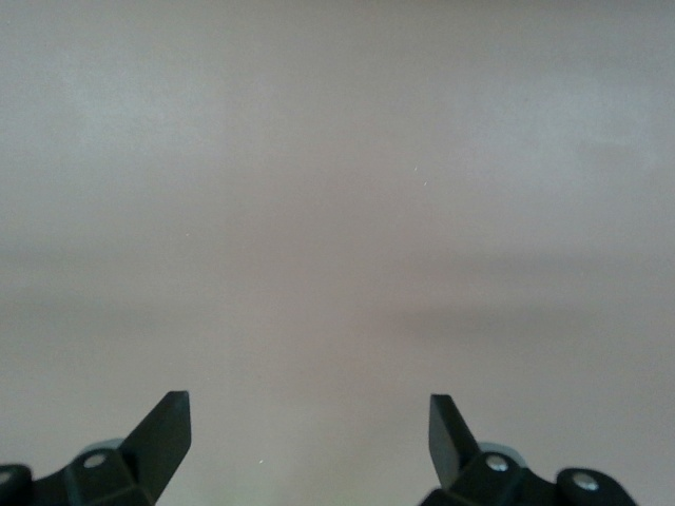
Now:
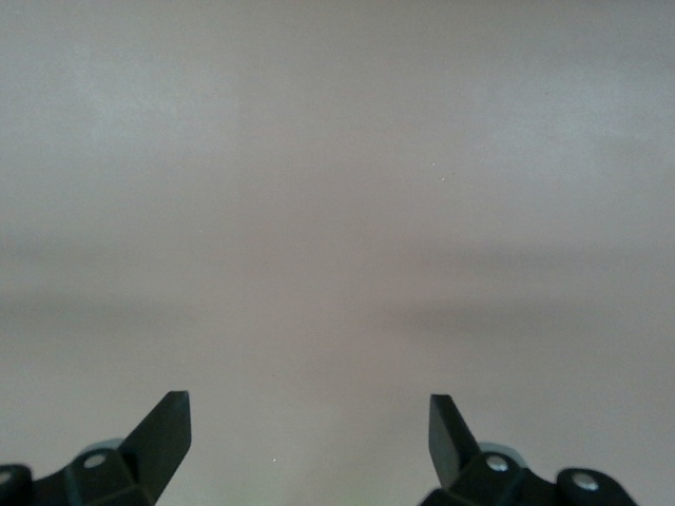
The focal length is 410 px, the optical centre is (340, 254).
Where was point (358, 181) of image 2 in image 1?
[341, 186]
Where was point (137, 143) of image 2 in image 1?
[125, 149]
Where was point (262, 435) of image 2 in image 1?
[249, 437]
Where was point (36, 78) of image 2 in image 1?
[26, 85]
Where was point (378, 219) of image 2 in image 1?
[361, 223]
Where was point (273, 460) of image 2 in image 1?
[260, 461]
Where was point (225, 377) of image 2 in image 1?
[212, 379]
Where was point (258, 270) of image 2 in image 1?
[245, 273]
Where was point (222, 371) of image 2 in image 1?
[209, 373]
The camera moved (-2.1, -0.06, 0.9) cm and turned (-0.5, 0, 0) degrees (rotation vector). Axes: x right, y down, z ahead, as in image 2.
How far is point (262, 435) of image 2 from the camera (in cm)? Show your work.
Same point in image 1: (249, 437)
Lens distortion: small
With the camera's turn undone = (249, 437) rotated by (0.5, 0, 0) degrees = (249, 433)
Disparity in x = 249 - 262 = -13 px
Pixels from centre = 249 - 340 = -91 px
Depth = (focal length × move right - pixels from centre × move ahead) / disparity = (410 × (-2.1) - (-91) × 0.9) / (-13) = (-861 - (-81.9)) / (-13) = -779.1 / (-13) = 59.9 cm
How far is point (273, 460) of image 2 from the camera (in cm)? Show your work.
Same point in image 1: (260, 461)
Lens distortion: small
With the camera's turn undone = (260, 461) rotated by (0.5, 0, 0) degrees = (260, 457)
Disparity in x = 260 - 273 = -13 px
Pixels from centre = 260 - 340 = -80 px
Depth = (focal length × move right - pixels from centre × move ahead) / disparity = (410 × (-2.1) - (-80) × 0.9) / (-13) = (-861 - (-72)) / (-13) = -789 / (-13) = 60.7 cm
